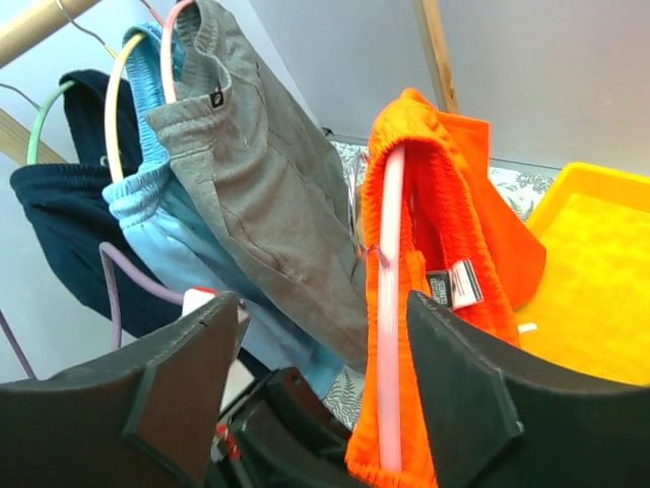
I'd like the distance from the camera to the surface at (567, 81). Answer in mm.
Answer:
592 mm
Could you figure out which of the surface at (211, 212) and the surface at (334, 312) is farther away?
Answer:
the surface at (334, 312)
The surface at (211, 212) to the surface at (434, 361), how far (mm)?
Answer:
314 mm
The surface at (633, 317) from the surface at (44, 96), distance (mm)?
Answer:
934 mm
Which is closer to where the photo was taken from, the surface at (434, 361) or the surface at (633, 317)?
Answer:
the surface at (434, 361)
